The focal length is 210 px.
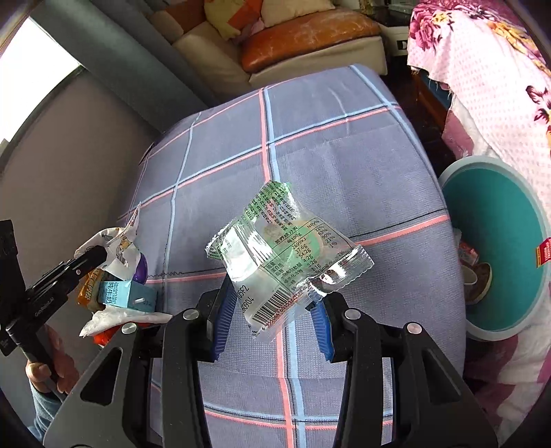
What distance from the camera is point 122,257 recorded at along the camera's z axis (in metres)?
0.192

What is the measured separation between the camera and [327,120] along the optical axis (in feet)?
0.782

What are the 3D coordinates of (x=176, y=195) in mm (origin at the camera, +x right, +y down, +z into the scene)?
(-155, -44, 317)

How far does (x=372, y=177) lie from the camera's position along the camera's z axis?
18.4 centimetres

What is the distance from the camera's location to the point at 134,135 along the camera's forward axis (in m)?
0.618

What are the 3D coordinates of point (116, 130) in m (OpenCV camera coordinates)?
(-0.545, -0.322, 0.541)

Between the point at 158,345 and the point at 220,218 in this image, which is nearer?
the point at 158,345

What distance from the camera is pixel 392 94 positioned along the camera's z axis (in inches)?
8.48

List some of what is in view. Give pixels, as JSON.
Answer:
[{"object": "clear green-print wrapper", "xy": [282, 252]}]

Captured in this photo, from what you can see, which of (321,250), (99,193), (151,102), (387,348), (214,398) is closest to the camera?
(387,348)

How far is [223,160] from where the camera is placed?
295 mm

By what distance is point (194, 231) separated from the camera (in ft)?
0.866

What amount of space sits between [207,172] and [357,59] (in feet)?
2.797

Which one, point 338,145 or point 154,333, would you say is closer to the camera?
point 154,333

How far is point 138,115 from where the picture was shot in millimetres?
630

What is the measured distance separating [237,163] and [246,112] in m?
0.121

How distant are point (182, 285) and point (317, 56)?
2.999 feet

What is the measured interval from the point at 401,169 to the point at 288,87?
9.72 inches
